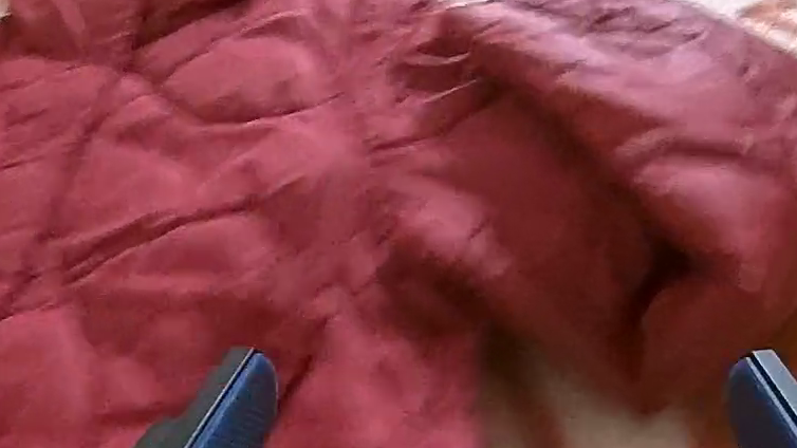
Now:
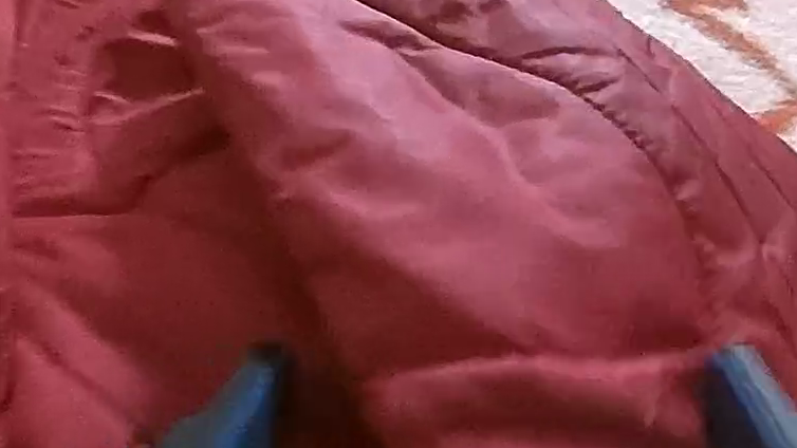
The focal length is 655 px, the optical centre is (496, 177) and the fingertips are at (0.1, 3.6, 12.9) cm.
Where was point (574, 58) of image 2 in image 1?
[679, 26]
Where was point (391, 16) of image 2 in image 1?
[582, 19]
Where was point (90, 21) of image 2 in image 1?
[381, 54]
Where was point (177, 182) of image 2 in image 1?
[473, 121]
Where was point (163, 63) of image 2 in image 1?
[444, 67]
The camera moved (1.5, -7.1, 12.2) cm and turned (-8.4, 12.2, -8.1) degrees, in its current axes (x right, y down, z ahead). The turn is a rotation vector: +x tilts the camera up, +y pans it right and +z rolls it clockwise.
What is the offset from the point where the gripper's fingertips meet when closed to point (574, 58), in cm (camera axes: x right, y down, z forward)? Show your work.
In image 1: (679, 26)
Lens distortion: too large to triangulate
Depth by eye ≈ 14.4 cm
Right of the camera = (x - centre x) × depth / focal length = (574 - 496) × 14.4 / 655 = 1.7 cm
Down from the camera = (y - centre y) × depth / focal length = (58 - 177) × 14.4 / 655 = -2.6 cm
From the fingertips = (right, down, depth) - fingertips = (1.7, -2.6, 14.4) - (0.1, 3.6, 12.9) = (1.6, -6.2, 1.5) cm
Is that point where the fingertips would close? no
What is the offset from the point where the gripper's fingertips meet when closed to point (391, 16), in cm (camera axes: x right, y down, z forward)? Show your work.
In image 1: (582, 19)
Lens distortion: small
Corrected for the turn = (582, 19) rotated by (8.4, -12.2, 8.1) degrees = (472, -81)
Shift in y = -81 - 16 = -97 px
Pixels from centre = -81 - 177 = -258 px
Depth = (focal length × move down - pixels from centre × move ahead) / shift = (655 × (-7.1) - (-258) × 12.2) / (-97) = (-4650.5 - (-3147.6)) / (-97) = -1502.9 / (-97) = 15.5 cm
Right of the camera = (x - centre x) × depth / focal length = (391 - 496) × 15.5 / 655 = -2.5 cm
Down from the camera = (y - centre y) × depth / focal length = (16 - 177) × 15.5 / 655 = -3.8 cm
From the fingertips = (right, down, depth) - fingertips = (-2.5, -3.8, 15.5) - (0.1, 3.6, 12.9) = (-2.6, -7.4, 2.6) cm
Is that point where the fingertips would close? no
